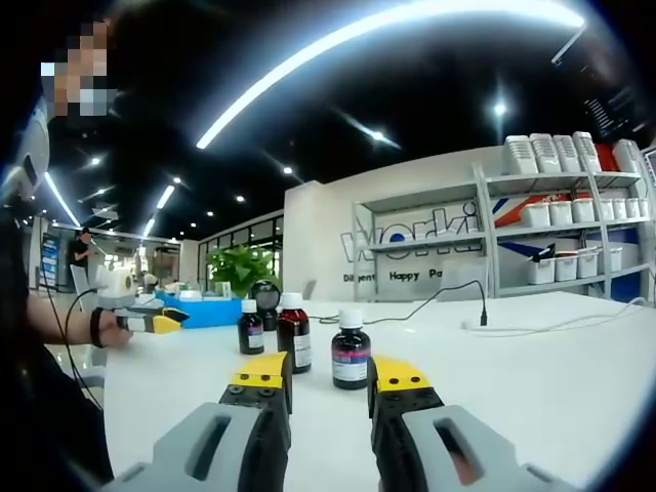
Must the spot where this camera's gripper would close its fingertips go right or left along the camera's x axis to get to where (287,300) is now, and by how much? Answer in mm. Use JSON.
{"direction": "left", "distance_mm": 78}

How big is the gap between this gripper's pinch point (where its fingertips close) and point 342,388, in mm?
143

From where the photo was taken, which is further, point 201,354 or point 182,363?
point 201,354

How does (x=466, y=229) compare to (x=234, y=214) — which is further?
(x=234, y=214)

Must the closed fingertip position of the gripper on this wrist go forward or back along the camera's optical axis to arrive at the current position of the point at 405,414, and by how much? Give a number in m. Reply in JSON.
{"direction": "back", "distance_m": 0.074}

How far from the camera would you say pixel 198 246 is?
635.5 centimetres

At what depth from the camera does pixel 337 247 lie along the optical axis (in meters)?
3.373

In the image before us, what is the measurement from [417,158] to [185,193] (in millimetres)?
4600

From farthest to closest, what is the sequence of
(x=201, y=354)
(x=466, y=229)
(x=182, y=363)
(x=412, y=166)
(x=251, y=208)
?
(x=251, y=208) → (x=412, y=166) → (x=466, y=229) → (x=201, y=354) → (x=182, y=363)

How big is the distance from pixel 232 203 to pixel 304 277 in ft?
8.688

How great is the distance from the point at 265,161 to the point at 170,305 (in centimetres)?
314.2

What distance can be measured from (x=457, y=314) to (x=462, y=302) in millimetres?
292

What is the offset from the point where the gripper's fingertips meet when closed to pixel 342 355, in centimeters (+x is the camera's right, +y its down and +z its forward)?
(-0.5, 5.9, 9.6)

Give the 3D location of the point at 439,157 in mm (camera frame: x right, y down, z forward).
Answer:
(1424, -1337, 2583)

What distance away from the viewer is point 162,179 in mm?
3054

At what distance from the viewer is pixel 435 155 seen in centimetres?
270.9

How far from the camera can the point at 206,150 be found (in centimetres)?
261.1

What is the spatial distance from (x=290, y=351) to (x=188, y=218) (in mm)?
6404

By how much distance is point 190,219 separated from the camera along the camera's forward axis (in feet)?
16.820

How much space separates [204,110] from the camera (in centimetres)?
182.7

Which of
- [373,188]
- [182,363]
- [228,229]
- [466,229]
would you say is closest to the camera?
[182,363]

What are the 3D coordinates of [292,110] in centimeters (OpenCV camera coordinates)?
(-52.4, -168.3, 211.8)

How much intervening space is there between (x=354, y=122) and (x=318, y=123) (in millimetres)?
450

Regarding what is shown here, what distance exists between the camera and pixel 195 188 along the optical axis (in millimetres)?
3630

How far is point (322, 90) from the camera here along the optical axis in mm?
1833

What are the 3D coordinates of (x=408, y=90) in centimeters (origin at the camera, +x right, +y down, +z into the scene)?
(76.2, -173.7, 175.0)

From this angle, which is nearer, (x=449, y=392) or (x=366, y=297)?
(x=449, y=392)
